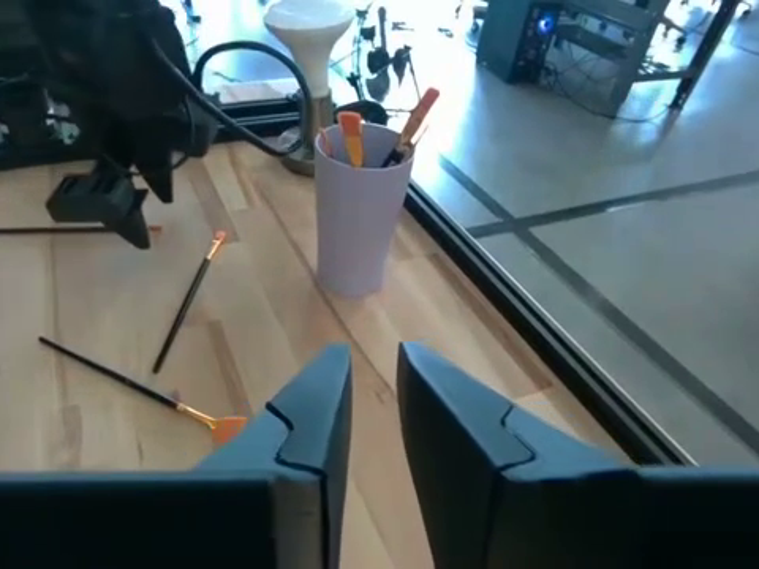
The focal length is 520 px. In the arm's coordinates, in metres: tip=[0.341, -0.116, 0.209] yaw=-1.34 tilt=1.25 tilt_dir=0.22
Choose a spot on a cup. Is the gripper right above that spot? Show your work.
Cup: pixel (361, 192)
Going straight down, the gripper lands: below the picture
Gap right in the picture ~ 0.011 m
Gap up in the picture ~ 0.257 m
Picture right, in the arm's axes = (cos(yaw), sin(yaw)) = (cos(-1.34), sin(-1.34)) = (0.229, -0.973)
Picture up, in the arm's axes = (-sin(yaw), cos(yaw)) = (0.973, 0.229)
Move = gap right * picture right + gap up * picture up = 0.011 * (0.229, -0.973) + 0.257 * (0.973, 0.229) = (0.253, 0.048) m
Target = tip + move = (0.341, -0.116) + (0.253, 0.048) = (0.594, -0.068) m
Length of the move = sqrt(0.253**2 + 0.048**2) = 0.258 m
Lined up (within 0.02 m)? 0.258 >= 0.02, so no
